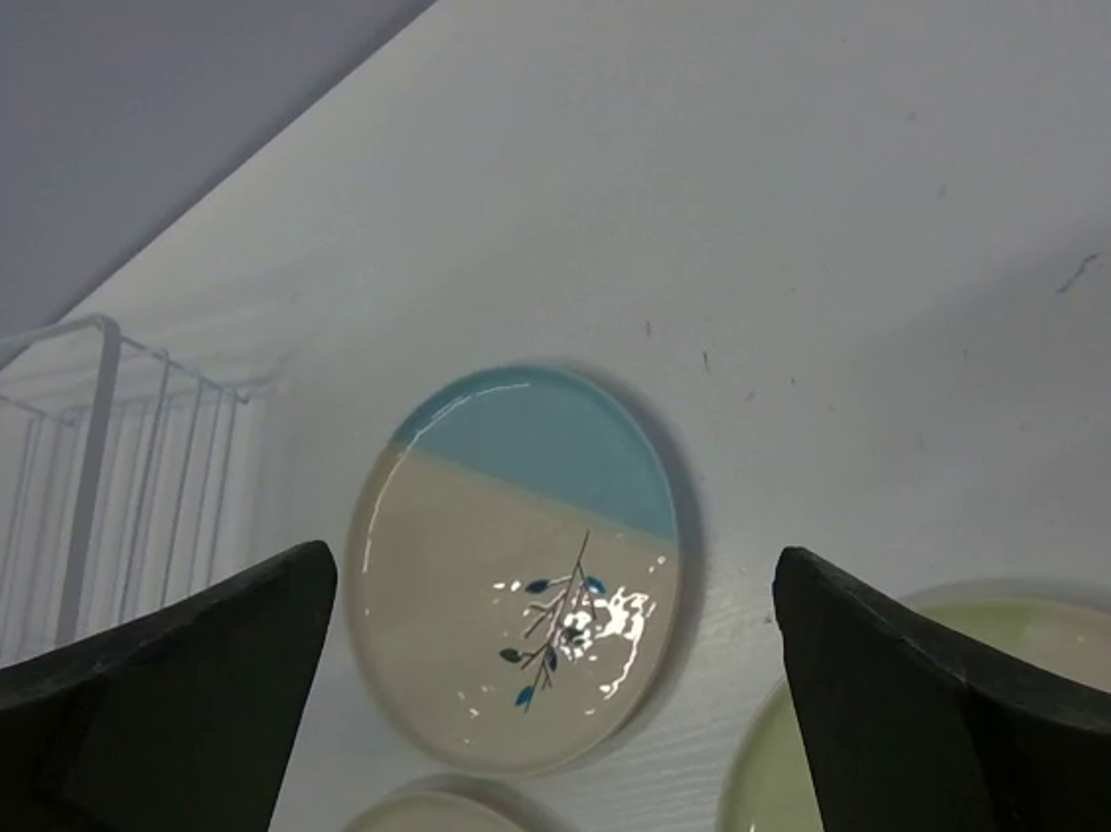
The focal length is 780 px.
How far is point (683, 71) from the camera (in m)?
0.402
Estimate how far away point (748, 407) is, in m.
0.352
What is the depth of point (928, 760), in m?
0.084
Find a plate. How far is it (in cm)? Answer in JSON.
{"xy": [512, 572], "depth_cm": 40.1}
